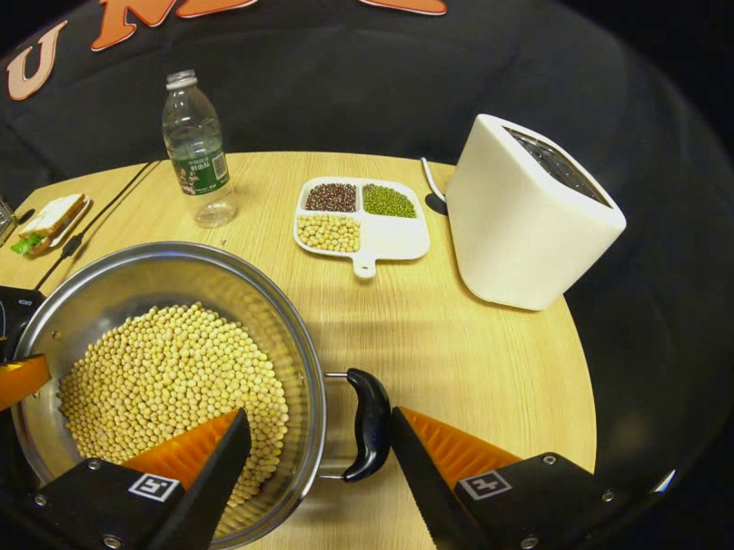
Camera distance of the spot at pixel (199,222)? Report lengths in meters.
Roughly 0.334 meters.

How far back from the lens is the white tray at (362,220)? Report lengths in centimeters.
About 36.2 centimeters from the camera.

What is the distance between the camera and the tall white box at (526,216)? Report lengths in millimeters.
The tall white box at (526,216) sits about 225 millimeters away.

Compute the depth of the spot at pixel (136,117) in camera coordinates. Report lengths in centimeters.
I'd say 41.1 centimeters.

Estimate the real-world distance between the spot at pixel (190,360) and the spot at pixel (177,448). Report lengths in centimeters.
15.0 centimeters

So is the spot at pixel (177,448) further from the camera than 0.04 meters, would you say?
Yep

